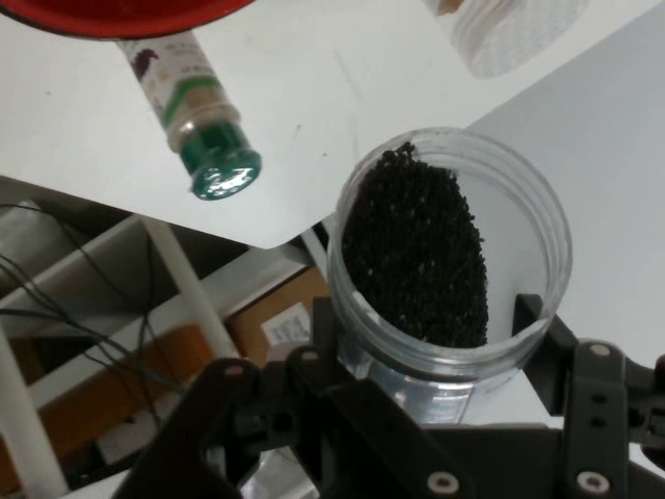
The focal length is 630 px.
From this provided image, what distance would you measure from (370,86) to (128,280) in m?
1.062

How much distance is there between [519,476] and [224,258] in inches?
52.03

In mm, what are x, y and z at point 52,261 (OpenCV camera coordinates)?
(-674, 31, 1521)

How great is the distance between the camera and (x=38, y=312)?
1.331 meters

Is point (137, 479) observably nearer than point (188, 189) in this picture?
Yes

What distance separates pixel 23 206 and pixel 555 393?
1400 mm

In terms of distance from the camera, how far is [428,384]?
0.163 meters

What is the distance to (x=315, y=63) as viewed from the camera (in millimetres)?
449

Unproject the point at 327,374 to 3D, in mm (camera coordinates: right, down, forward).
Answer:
(-1, 27, 135)

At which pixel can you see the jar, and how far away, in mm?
(446, 255), 189 mm

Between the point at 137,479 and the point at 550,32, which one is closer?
the point at 137,479

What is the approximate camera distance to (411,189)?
0.621 ft

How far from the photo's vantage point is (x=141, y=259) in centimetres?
138.9

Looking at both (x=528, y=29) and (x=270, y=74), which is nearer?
(x=528, y=29)

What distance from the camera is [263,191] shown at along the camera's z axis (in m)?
0.610

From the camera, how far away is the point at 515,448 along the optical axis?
0.111 m

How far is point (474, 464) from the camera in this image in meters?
0.106

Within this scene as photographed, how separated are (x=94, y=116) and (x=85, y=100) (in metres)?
0.018
